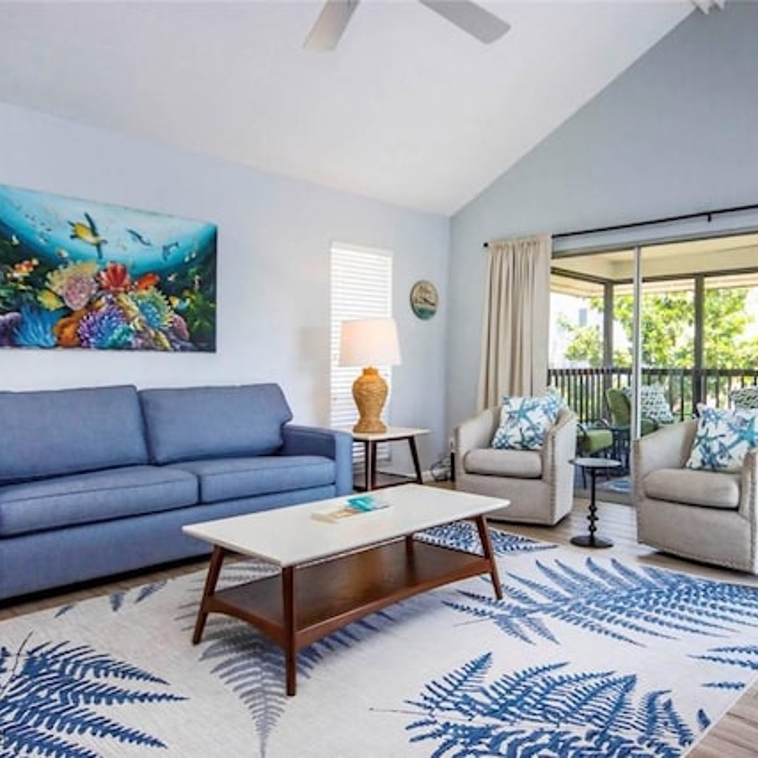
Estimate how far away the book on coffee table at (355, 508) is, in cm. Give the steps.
Endpoints: (313, 518), (383, 500)
Physical size: about 32.9 cm
Apparent size = sqrt((383 - 313)^2 + (518 - 500)^2) = 72 px
Focal length: about 660 px
Distance from the camera = focal length * physical size / apparent size = 660 * 32.9 / 72 = 301.6 cm
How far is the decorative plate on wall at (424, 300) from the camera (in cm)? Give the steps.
Endpoints: (423, 279), (423, 320)
Physical size: about 38.6 cm
Apparent size = 320 - 279 = 41 px
Distance from the camera = focal length * physical size / apparent size = 660 * 38.6 / 41 = 621.4 cm
